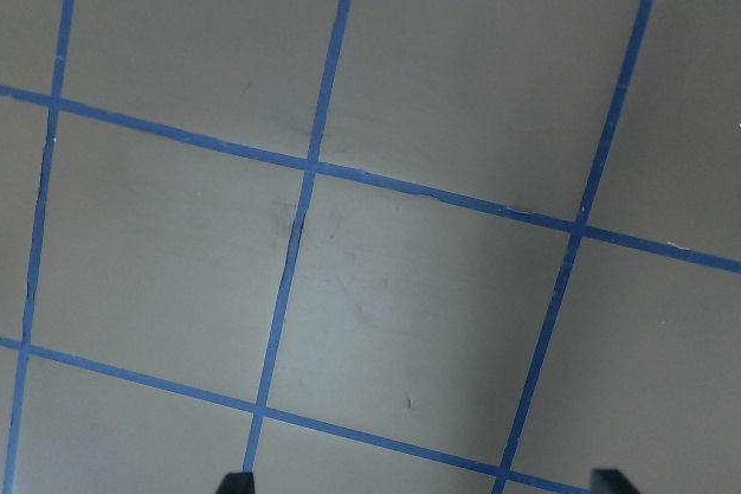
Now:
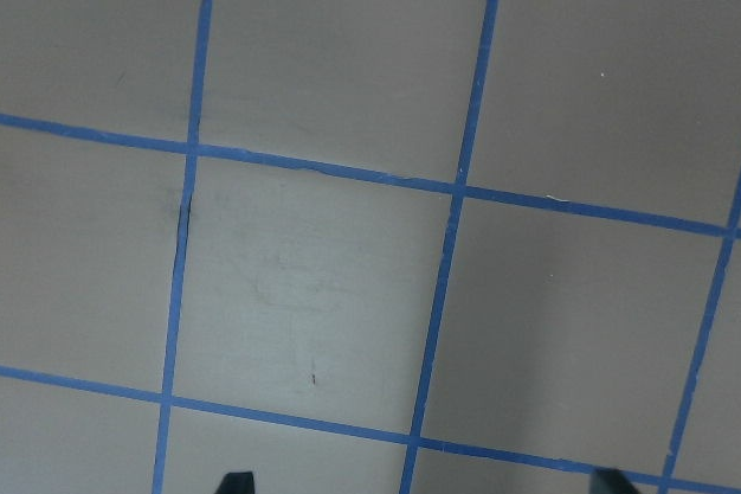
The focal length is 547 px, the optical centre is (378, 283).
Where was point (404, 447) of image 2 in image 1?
[492, 478]
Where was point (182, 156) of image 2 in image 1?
[300, 172]
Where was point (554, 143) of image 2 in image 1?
[682, 190]
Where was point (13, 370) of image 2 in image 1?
[110, 368]
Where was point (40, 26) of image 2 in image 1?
[170, 30]
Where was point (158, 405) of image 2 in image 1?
[251, 415]
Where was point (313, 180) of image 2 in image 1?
[430, 207]
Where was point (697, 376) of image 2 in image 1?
out of view
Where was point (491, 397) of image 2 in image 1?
[587, 437]
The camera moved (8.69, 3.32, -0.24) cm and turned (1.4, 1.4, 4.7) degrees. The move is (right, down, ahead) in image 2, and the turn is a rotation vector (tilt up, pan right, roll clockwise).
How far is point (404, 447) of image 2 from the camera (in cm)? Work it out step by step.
In image 1: (492, 478)
Lens distortion: small
Without the rotation = (492, 478) rotated by (-1.4, -1.4, -4.7) degrees = (495, 483)
Shift in x = 495 - 404 = 91 px
Pixels from centre = 495 - 378 = 117 px
Depth = (focal length * move right - pixels from centre * move ahead) / shift = (547 * 8.69 - 117 * (-0.24)) / 91 = (4753.43 - (-28.08)) / 91 = 4781.51 / 91 = 52.5 cm
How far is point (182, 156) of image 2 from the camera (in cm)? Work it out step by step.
In image 1: (300, 172)
Lens distortion: small
Without the rotation = (300, 172) rotated by (-1.4, -1.4, -4.7) degrees = (278, 193)
Shift in x = 278 - 182 = 96 px
Pixels from centre = 278 - 378 = -100 px
Depth = (focal length * move right - pixels from centre * move ahead) / shift = (547 * 8.69 - (-100) * (-0.24)) / 96 = (4753.43 - 24) / 96 = 4729.43 / 96 = 49.3 cm
